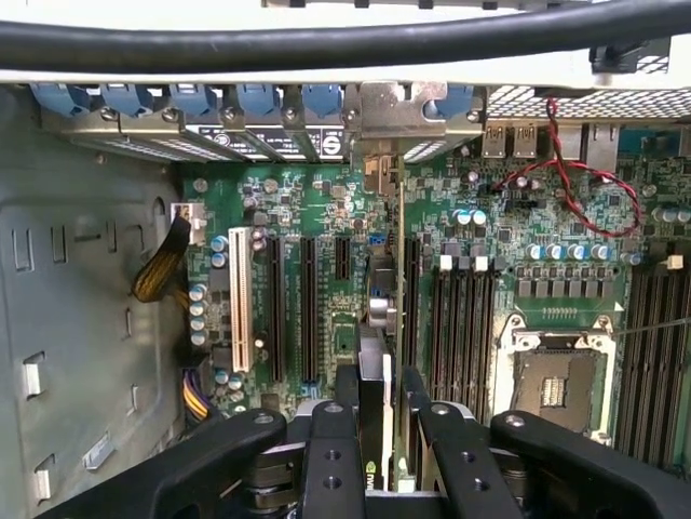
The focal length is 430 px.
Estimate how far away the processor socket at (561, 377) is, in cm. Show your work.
Actual span ≈ 7.9 cm
Endpoints: (493, 373), (612, 380)
Apparent span = sqrt((612 - 493)^2 + (380 - 373)^2) = 119 px
Distance = focal length * actual span / apparent span = 430 * 7.9 / 119 = 28.5 cm
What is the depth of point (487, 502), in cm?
7.0
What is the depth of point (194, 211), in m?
0.24
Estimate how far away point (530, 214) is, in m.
0.26
